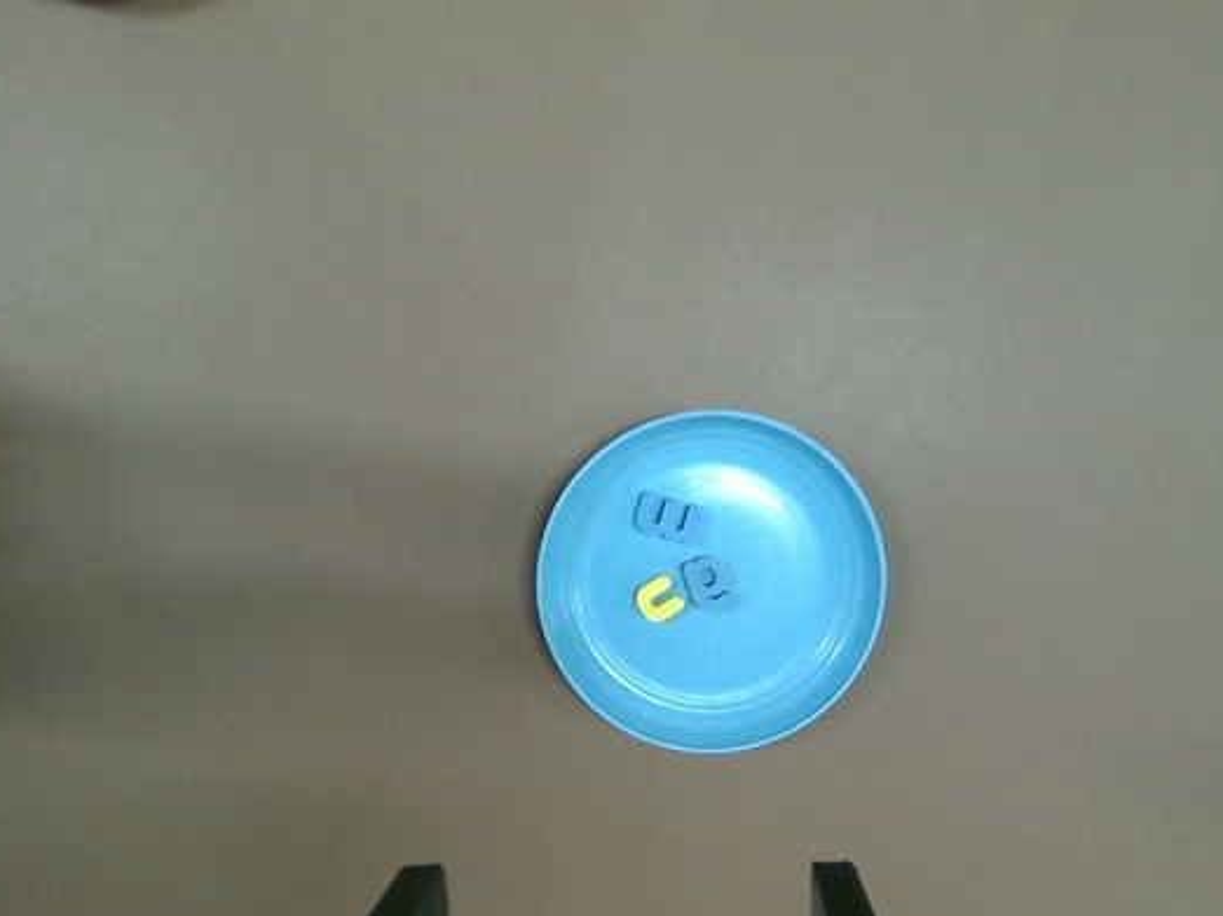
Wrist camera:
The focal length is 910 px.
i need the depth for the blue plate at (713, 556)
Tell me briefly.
Around 20.7 inches.
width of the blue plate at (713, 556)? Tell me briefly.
Approximately 7.8 inches.
